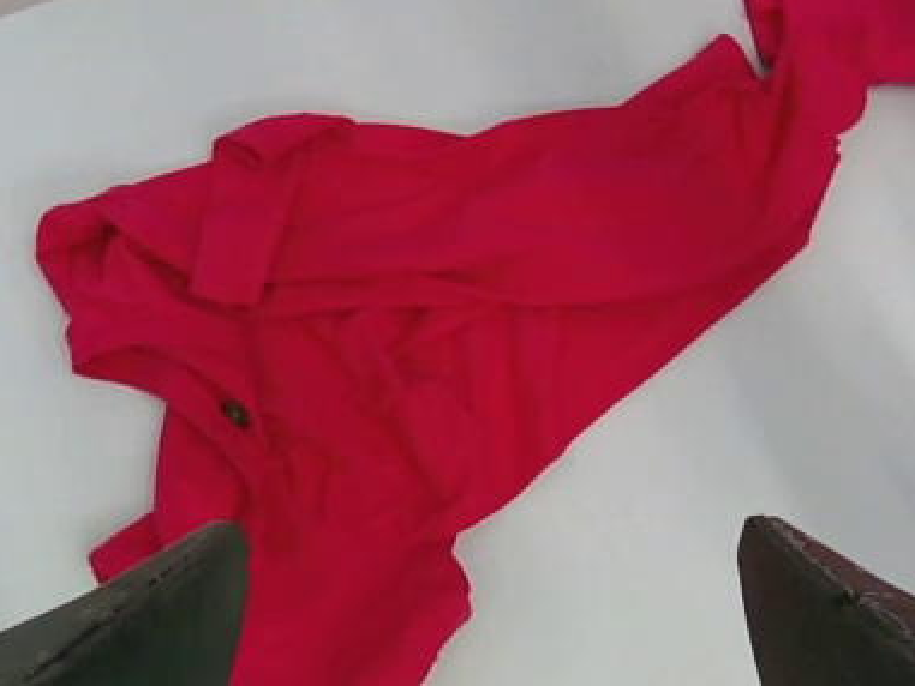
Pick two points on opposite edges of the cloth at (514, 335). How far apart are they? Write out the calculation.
Real size ~ 44.8 cm
Opposite edges: (156, 491), (817, 205)
Size in the image = sqrt((817 - 156)**2 + (491 - 205)**2) = 720 px
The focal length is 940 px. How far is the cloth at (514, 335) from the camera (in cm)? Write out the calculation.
Depth = focal length * real size / size in the image = 940 * 44.8 / 720 = 58.5 cm
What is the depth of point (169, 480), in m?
0.541
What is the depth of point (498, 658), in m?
0.547
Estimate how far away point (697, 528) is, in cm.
57.2
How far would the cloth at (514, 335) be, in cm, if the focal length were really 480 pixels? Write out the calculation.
Depth = focal length * real size / size in the image = 480 * 44.8 / 720 = 29.9 cm
